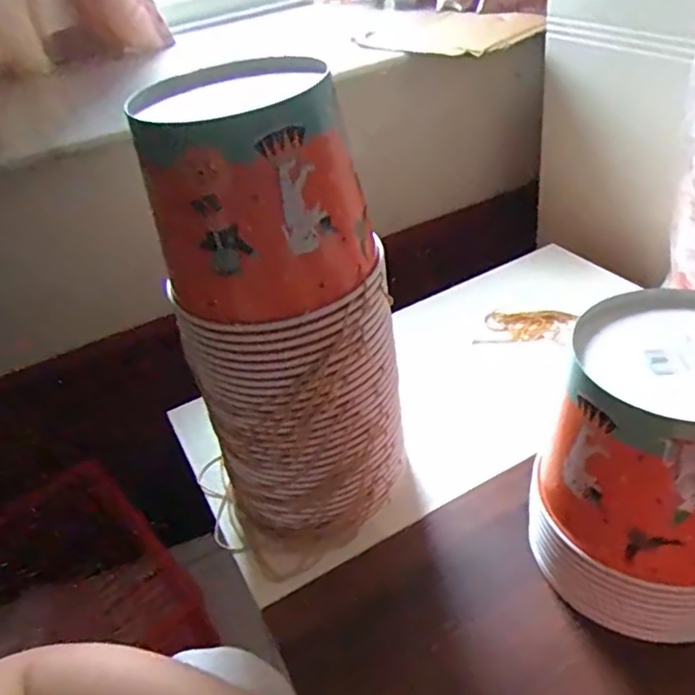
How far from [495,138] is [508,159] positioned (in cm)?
6.5

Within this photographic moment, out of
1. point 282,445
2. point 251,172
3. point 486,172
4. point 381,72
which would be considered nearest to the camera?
point 251,172

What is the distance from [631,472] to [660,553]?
69 millimetres

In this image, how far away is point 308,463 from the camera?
49.3 cm

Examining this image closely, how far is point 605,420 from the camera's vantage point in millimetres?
376

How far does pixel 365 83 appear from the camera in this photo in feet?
2.80

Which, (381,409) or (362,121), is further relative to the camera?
(362,121)

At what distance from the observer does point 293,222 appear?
0.39 m

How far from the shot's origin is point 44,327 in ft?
2.43

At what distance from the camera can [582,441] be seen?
0.40m

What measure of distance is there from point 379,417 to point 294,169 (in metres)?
0.22

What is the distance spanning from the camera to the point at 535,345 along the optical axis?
0.73 m

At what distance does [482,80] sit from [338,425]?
714mm

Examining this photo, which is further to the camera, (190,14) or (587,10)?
(190,14)

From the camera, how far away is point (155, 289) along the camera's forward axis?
73.0 centimetres

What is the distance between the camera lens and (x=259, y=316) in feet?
1.34

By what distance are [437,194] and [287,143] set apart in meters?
0.77

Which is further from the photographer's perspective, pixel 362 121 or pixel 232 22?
pixel 232 22

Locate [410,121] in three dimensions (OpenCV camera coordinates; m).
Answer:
(0.097, -0.346, 0.950)

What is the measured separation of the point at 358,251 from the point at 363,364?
8.9cm

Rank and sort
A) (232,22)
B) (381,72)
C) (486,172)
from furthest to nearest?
(232,22) > (486,172) > (381,72)

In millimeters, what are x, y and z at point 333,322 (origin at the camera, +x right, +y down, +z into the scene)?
(-10, -17, 427)

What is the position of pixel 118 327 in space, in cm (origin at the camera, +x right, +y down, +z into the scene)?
(-28.7, -2.5, 77.5)
